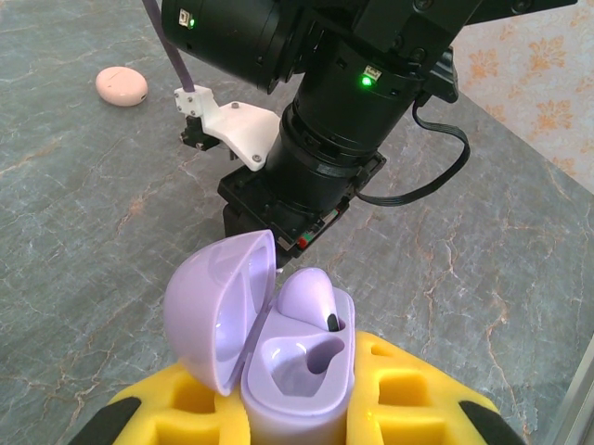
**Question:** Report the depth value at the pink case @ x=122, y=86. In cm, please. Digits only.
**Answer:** 37.0

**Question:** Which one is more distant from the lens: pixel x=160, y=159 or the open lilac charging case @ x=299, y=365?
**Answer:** pixel x=160, y=159

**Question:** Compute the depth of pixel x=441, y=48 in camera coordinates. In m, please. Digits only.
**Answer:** 0.135

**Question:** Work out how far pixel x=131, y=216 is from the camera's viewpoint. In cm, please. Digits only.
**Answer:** 31.0

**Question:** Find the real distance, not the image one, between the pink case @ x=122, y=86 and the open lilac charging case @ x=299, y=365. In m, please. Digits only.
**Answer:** 0.385

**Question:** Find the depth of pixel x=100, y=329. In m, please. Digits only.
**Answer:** 0.252

